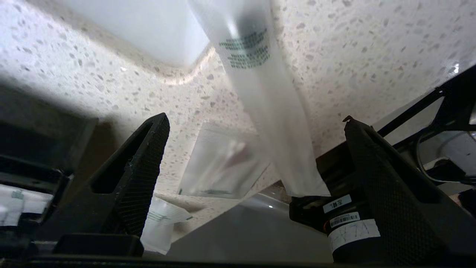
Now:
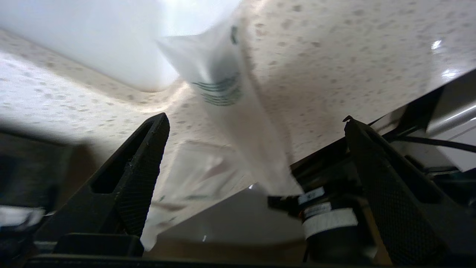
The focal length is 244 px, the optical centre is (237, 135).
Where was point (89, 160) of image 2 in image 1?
[112, 142]
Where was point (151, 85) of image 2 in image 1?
[177, 60]
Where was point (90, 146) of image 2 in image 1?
[114, 124]
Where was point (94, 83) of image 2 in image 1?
[123, 51]
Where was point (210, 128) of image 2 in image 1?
[234, 106]
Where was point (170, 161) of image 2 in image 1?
[191, 147]
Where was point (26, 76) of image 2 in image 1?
[62, 40]
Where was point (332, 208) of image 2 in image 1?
[361, 218]
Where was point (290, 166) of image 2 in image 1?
[317, 159]
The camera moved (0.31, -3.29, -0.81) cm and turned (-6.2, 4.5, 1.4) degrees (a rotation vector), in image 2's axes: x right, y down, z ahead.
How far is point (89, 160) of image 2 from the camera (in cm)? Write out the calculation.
In image 1: (112, 142)
Lens distortion: small
Corrected for the turn = (112, 142) rotated by (6.2, -4.5, -1.4) degrees = (86, 119)
Parallax in y = 119 − 160 = -41 px
Pixels from centre = 119 − 135 = -16 px
Depth = (focal length × move down − pixels from centre × move ahead) / parallax = (244 × (-3.29) − (-16) × (-0.81)) / (-41) = (-802.76 − 12.96) / (-41) = -815.72 / (-41) = 19.9 cm
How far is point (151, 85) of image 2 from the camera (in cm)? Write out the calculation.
In image 1: (177, 60)
Lens distortion: small
Corrected for the turn = (177, 60) rotated by (6.2, -4.5, -1.4) degrees = (151, 30)
Parallax in y = 30 − 85 = -55 px
Pixels from centre = 30 − 135 = -105 px
Depth = (focal length × move down − pixels from centre × move ahead) / parallax = (244 × (-3.29) − (-105) × (-0.81)) / (-55) = (-802.76 − 85.05) / (-55) = -887.81 / (-55) = 16.1 cm
